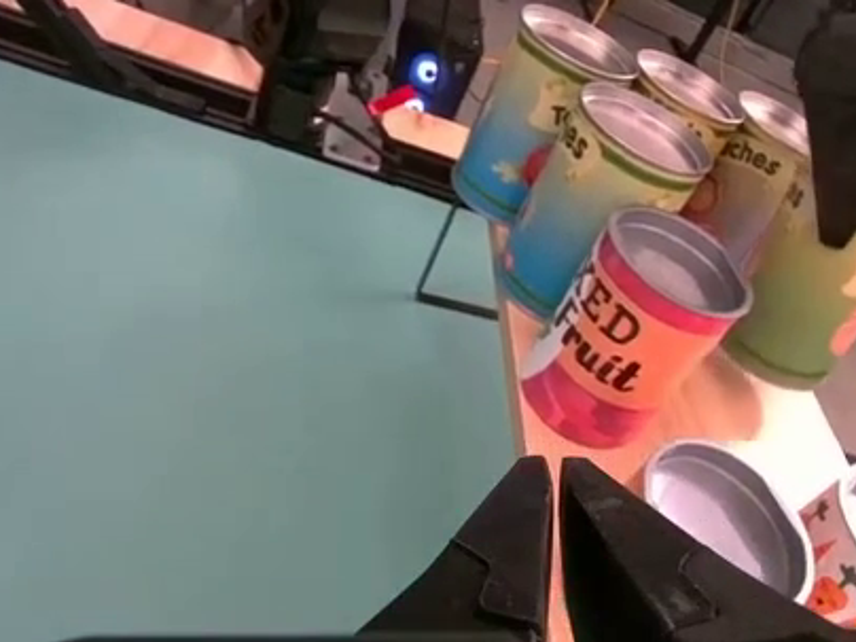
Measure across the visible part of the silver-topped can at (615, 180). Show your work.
Actual span ~ 11.3 cm
Endpoints: (536, 316), (659, 106)
Span in the image = sqrt((659 - 536)**2 + (316 - 106)**2) = 243 px
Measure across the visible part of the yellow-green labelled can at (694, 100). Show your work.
Actual span ~ 6.7 cm
Endpoints: (639, 53), (732, 133)
Span in the image = sqrt((732 - 639)**2 + (133 - 53)**2) = 123 px
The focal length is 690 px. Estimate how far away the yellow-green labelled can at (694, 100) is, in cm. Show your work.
Depth = focal length * actual span / span in the image = 690 * 6.7 / 123 = 37.6 cm
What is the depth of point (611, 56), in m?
0.352
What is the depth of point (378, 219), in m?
0.593
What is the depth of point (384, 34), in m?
0.533
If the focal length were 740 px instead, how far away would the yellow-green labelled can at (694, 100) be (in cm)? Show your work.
Depth = focal length * actual span / span in the image = 740 * 6.7 / 123 = 40.3 cm
